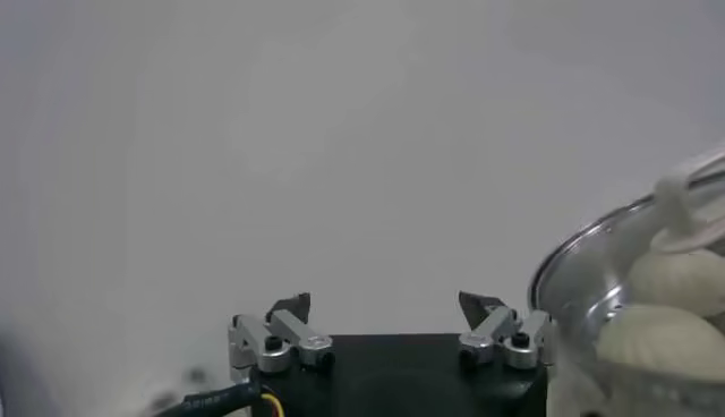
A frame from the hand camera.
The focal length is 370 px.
How much distance separates the camera from the surface at (295, 232)? (in millimeters)
598
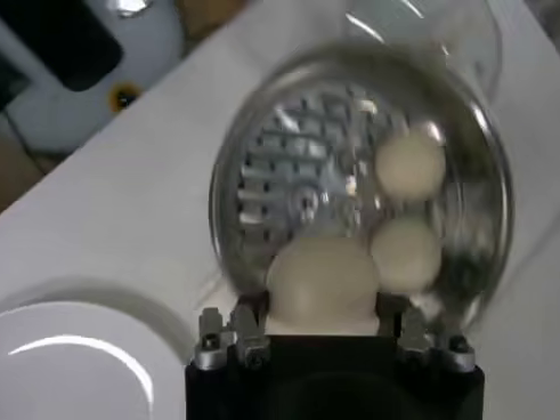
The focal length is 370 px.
How much distance separates the camera from the surface at (513, 39)? (in millimeters)
619
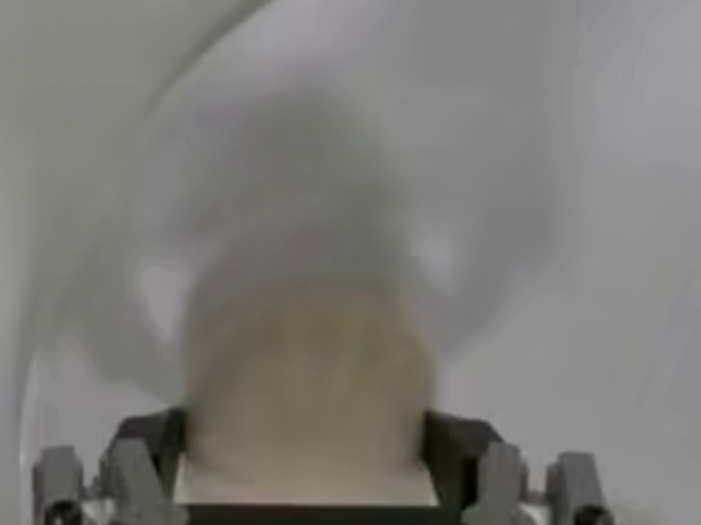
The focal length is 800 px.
How much distance separates the camera from the surface at (304, 103)? (in millimeters)
238
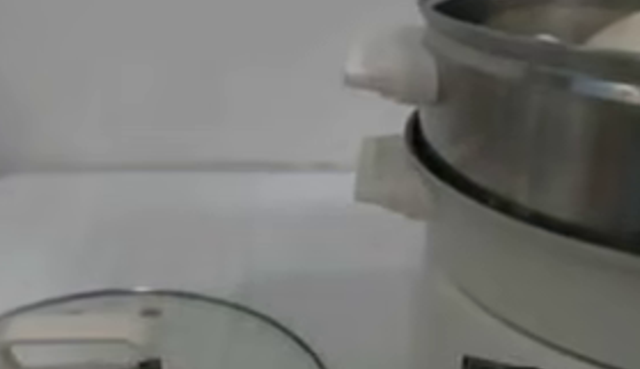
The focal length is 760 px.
How much distance separates the camera from the surface at (370, 186)? (in millimeters)
399
